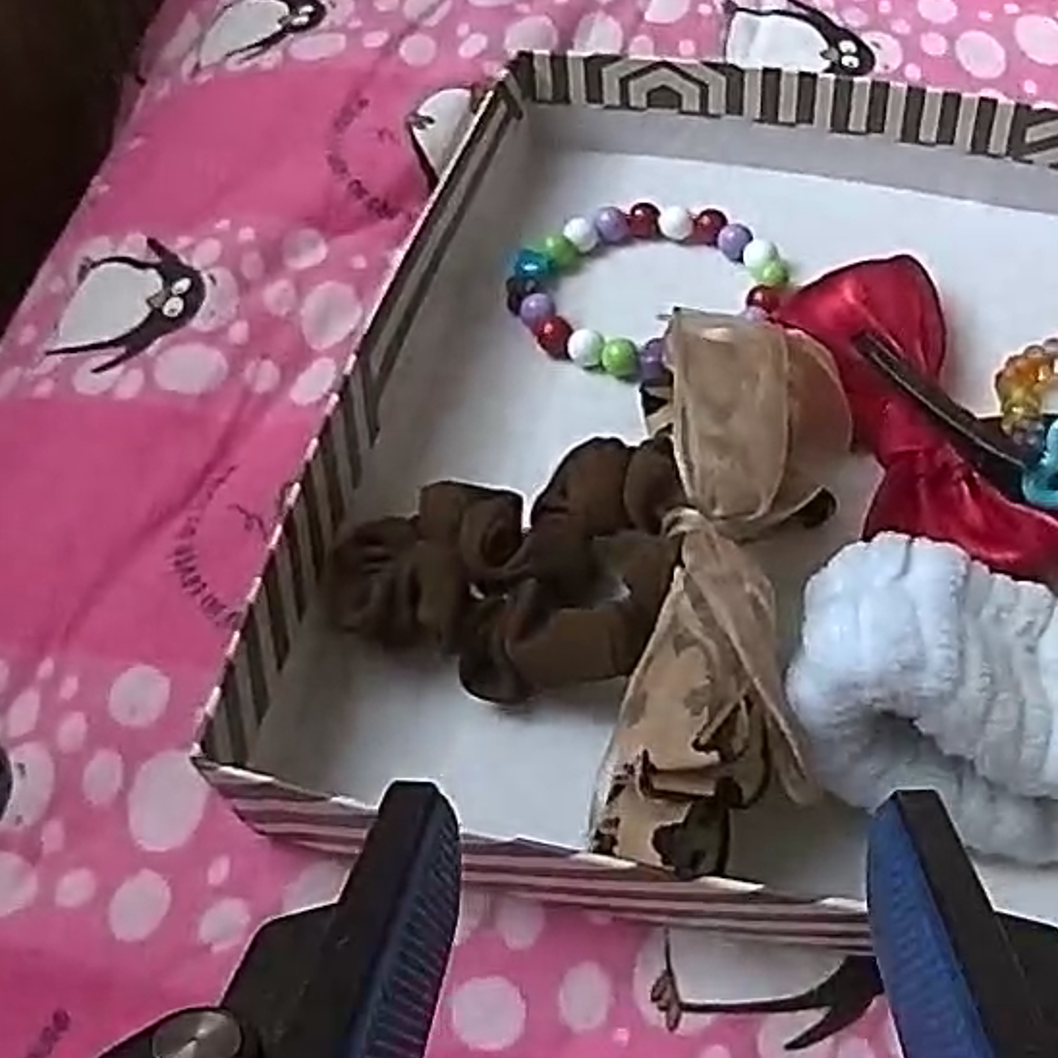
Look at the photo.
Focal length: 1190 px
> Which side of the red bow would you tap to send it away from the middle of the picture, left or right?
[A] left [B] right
A
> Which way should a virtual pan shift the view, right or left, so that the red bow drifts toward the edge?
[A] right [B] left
B
